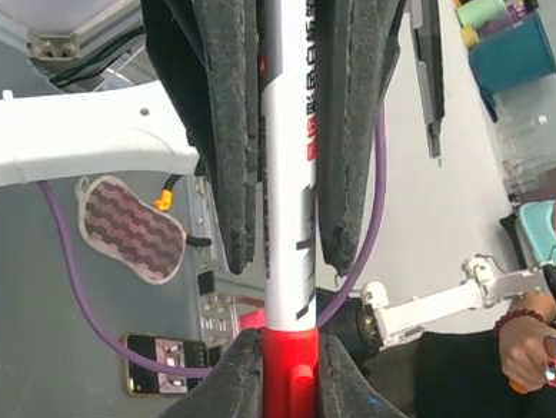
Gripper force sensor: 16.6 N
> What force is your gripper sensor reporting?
My gripper force sensor reads 16.6 N.
> I want to know how far the marker @ (288, 191) is from the spot at pixel (408, 245). Give it in mm.
2038
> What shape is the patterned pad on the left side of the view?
It is oblong with rounded ends and slightly pinched sides.
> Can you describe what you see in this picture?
Dark gripper fingers hold a white and red marker above a grey work area with white robot arm parts, a purple cable, a phone and a patterned pad, while a person's hand shows at the right.
> Depth reading at the spot at pixel (32, 397) (mm)?
588
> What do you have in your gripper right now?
A white and red marker
> distance from camera to the marker @ (288, 191) (mm)?
113
